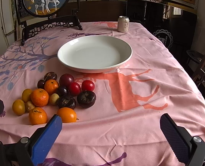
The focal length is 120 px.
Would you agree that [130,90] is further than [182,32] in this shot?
No

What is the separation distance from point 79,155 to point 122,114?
11.4cm

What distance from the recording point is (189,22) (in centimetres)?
103.8

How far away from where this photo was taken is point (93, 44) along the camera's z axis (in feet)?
1.53

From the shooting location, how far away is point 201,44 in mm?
1084

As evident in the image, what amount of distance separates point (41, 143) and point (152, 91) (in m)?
0.27

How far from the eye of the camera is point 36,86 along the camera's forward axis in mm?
301

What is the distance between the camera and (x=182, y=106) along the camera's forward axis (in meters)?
0.23

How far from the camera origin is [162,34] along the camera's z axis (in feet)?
3.94

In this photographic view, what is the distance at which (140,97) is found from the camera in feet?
0.89

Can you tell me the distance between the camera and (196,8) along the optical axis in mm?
962

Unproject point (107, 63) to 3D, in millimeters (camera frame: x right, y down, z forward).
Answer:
(14, -60, 366)

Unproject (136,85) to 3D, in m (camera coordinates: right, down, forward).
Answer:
(0.087, 0.006, 0.300)

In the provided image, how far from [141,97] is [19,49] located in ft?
2.14

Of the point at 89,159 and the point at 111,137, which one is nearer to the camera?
the point at 89,159

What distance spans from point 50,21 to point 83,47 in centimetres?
37.7

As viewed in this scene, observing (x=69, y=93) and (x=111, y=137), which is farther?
(x=69, y=93)
